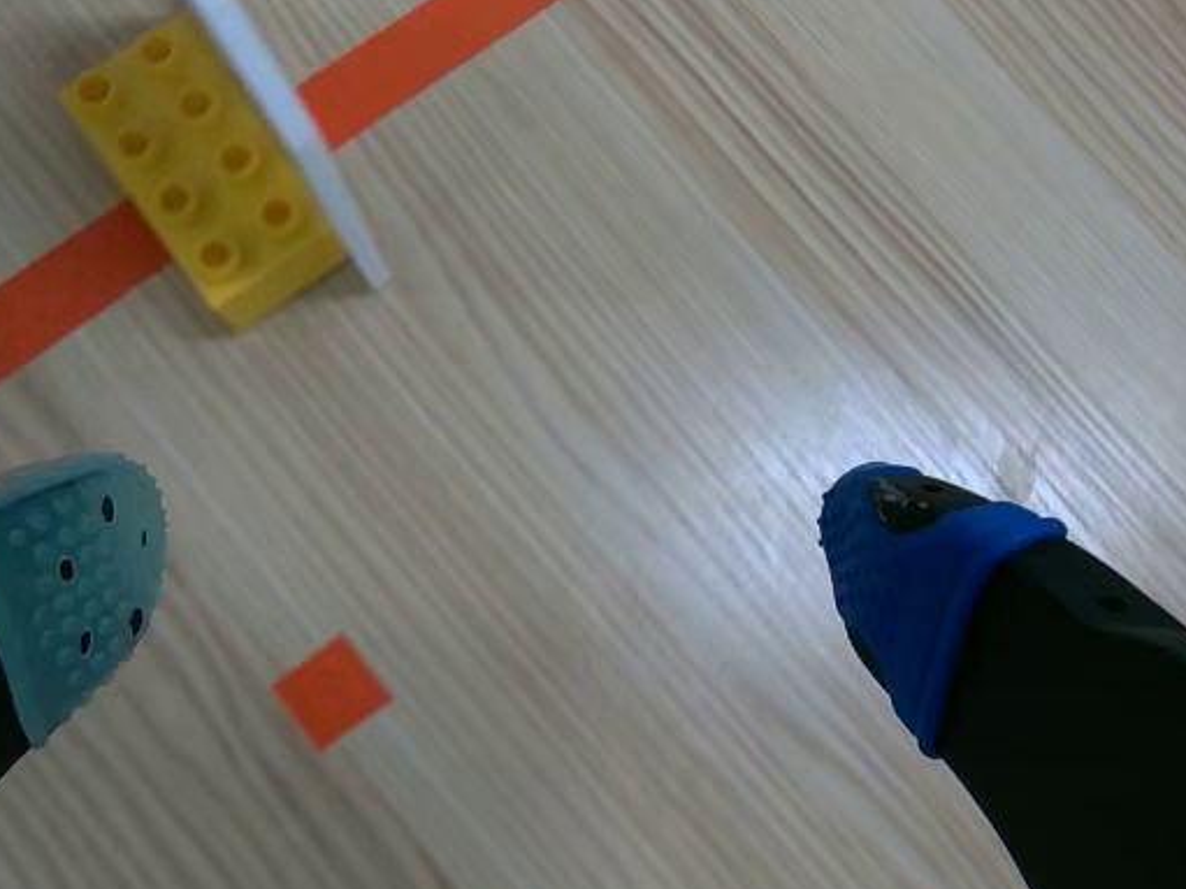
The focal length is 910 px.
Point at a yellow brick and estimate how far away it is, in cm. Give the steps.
Location: (175, 126)
Edge pixels: (122, 52), (292, 295)
Apparent span = √((292 − 122)² + (295 − 52)²) = 297 px
Real span ≈ 6.6 cm
Distance from the camera = focal length × real span / apparent span = 910 × 6.6 / 297 = 20.2 cm
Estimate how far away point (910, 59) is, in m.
0.257
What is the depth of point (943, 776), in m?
0.220
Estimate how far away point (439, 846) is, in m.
0.207
